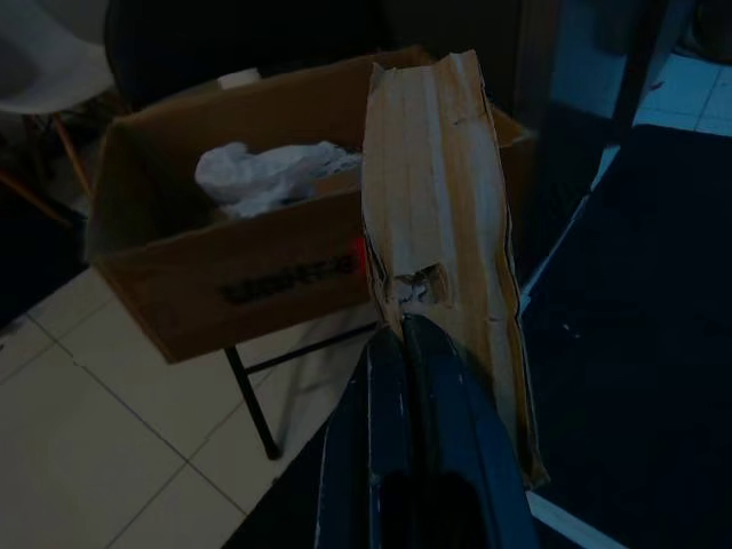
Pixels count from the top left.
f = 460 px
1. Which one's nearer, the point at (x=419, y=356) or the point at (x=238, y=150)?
the point at (x=419, y=356)
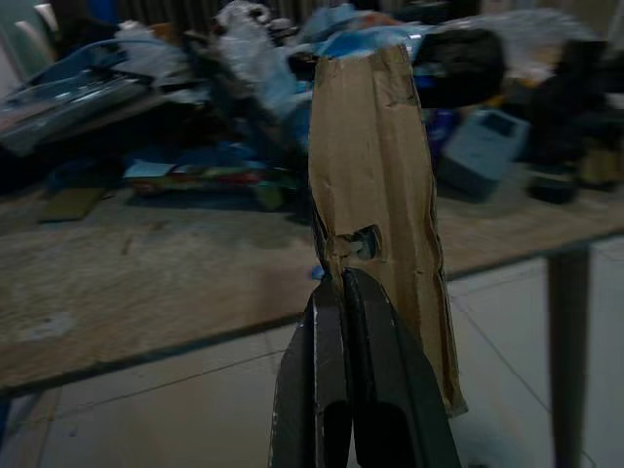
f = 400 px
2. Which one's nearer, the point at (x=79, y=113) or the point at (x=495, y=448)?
the point at (x=79, y=113)
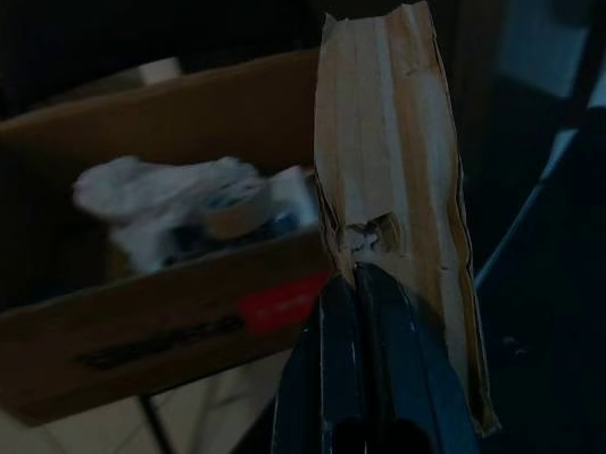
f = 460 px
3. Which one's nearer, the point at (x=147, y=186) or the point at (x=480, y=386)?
the point at (x=480, y=386)
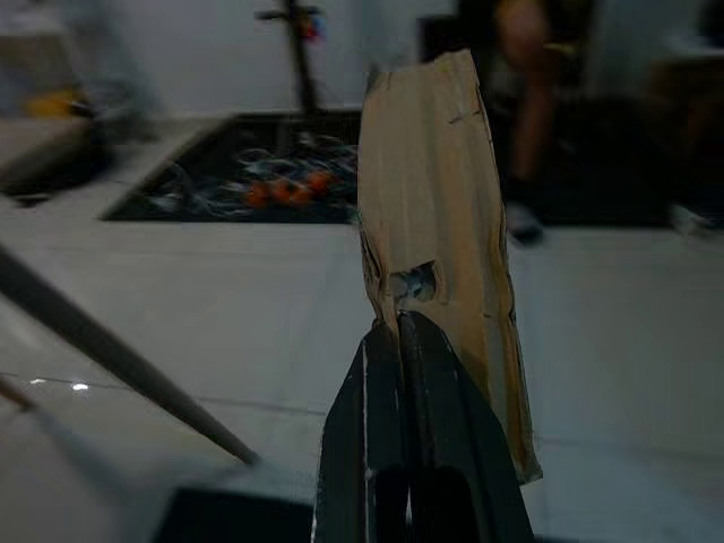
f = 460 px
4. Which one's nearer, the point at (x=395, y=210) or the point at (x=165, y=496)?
the point at (x=395, y=210)
